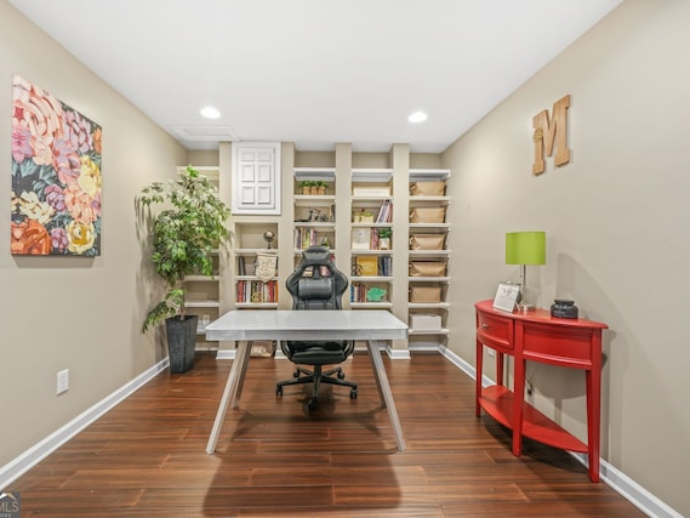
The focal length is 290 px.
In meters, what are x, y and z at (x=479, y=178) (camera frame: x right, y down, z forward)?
(1.37, -0.82, 3.08)

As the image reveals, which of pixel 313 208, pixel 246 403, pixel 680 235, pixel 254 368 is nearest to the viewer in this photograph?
pixel 680 235

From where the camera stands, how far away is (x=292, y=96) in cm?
248

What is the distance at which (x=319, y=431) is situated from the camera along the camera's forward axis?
2.08 m

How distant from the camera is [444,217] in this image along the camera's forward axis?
12.6 feet

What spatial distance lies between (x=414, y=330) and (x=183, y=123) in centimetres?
346

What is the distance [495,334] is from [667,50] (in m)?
1.67

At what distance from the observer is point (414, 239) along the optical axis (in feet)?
12.2

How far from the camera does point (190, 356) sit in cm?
309

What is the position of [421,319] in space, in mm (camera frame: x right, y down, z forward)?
(943, 759, 3727)

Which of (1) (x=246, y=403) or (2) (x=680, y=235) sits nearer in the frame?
(2) (x=680, y=235)

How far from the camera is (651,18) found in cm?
152

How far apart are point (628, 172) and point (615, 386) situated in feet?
3.74

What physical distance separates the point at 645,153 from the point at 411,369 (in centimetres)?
258

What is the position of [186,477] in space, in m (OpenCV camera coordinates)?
(-0.90, 1.23, 1.61)

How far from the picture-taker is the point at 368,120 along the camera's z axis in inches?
117

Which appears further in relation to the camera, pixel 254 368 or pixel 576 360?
pixel 254 368

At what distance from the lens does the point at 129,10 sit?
5.16 feet

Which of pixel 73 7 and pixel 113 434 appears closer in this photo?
pixel 73 7

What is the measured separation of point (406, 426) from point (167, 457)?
5.26ft

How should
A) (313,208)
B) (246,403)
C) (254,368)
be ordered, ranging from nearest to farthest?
(246,403)
(254,368)
(313,208)

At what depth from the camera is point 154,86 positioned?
2.30 m

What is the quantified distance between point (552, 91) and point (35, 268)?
11.6 feet
